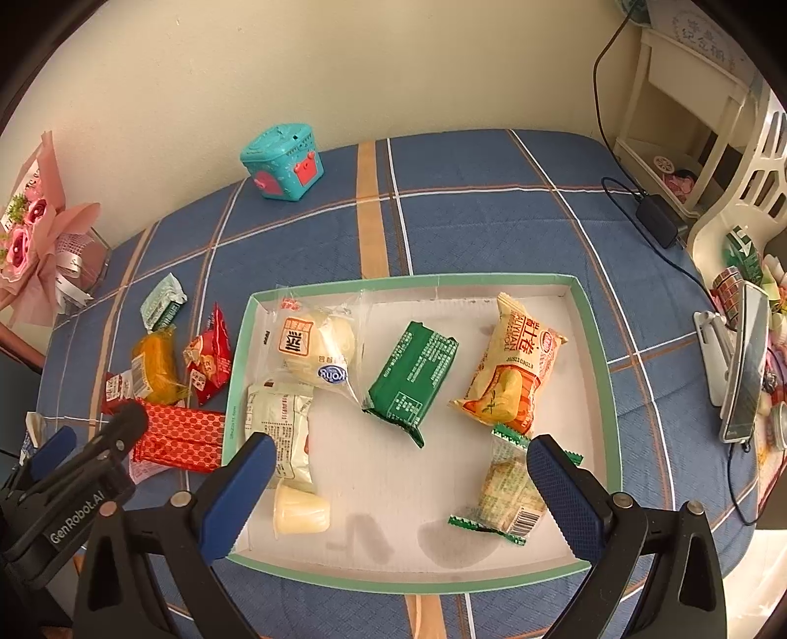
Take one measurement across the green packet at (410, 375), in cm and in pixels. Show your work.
Actual span ≈ 7.3 cm
Edges: (393, 424), (428, 327)
Apparent span = √((428 − 393)² + (424 − 327)²) = 103 px
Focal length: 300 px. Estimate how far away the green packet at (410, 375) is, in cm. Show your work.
Distance from the camera = focal length × actual span ÷ apparent span = 300 × 7.3 ÷ 103 = 21.3 cm
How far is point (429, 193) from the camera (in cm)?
31.0
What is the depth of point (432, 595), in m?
0.166
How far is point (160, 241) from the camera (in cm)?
36.5
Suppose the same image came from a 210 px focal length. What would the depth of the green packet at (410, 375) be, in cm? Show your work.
Distance from the camera = focal length × actual span ÷ apparent span = 210 × 7.3 ÷ 103 = 14.9 cm
